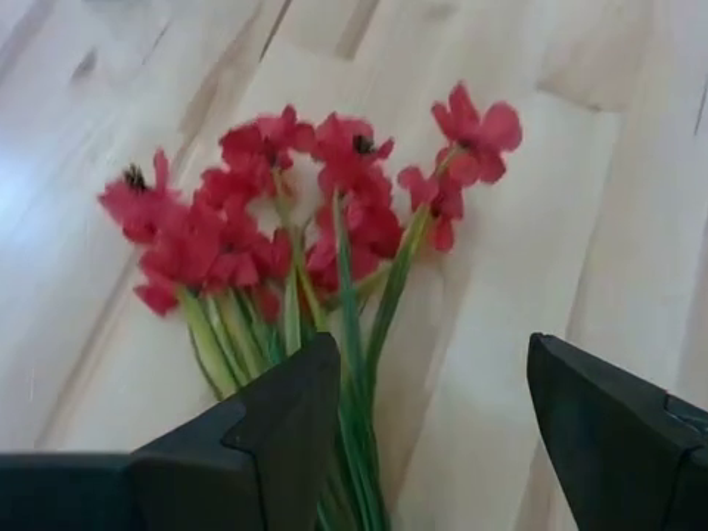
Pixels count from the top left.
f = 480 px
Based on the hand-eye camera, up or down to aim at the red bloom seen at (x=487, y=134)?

Up.

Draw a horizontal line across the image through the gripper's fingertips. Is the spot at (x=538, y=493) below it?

Yes.

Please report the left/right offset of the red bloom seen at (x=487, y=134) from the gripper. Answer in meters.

Right by 0.023 meters.

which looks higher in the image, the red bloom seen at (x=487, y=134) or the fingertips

The red bloom seen at (x=487, y=134).

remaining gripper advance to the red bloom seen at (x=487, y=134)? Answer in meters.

0.076 meters.

